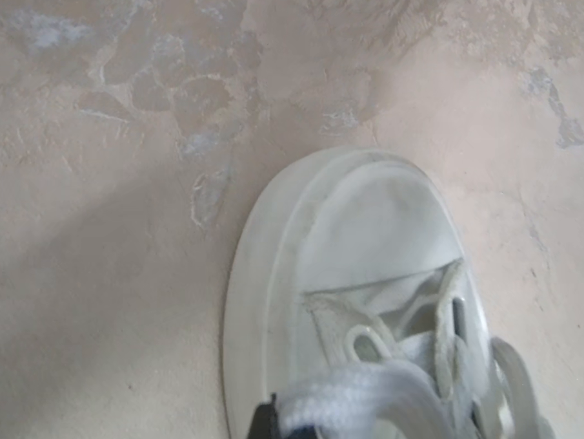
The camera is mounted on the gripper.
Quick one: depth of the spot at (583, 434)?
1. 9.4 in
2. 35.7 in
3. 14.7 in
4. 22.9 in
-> 1
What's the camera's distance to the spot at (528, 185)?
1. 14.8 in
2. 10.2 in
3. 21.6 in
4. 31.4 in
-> 2
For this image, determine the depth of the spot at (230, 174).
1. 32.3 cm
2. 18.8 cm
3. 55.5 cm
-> 2
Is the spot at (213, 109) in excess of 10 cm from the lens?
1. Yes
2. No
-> 1
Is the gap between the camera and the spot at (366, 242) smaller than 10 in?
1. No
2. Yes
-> 2
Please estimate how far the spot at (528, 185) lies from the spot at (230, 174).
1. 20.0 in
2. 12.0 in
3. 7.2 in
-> 3
